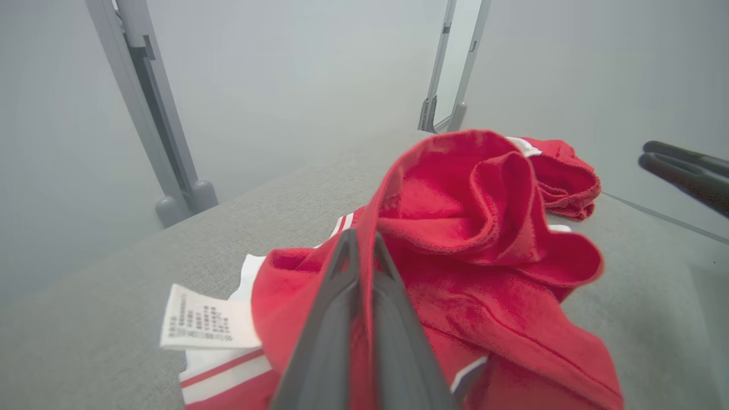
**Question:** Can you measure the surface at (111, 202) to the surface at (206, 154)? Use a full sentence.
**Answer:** Going straight from the surface at (111, 202) to the surface at (206, 154) covers 18.1 centimeters.

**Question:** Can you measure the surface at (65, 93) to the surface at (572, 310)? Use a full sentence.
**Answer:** Going straight from the surface at (65, 93) to the surface at (572, 310) covers 64.6 centimeters.

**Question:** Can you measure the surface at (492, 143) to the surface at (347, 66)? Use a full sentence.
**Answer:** Going straight from the surface at (492, 143) to the surface at (347, 66) covers 72.4 centimeters.

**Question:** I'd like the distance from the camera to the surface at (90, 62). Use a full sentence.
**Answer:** The distance between the lens and the surface at (90, 62) is 36.1 centimeters.

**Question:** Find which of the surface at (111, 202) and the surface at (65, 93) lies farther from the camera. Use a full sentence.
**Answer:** Checking the surface at (111, 202) against the surface at (65, 93), the farther from the camera turns out to be the surface at (111, 202).

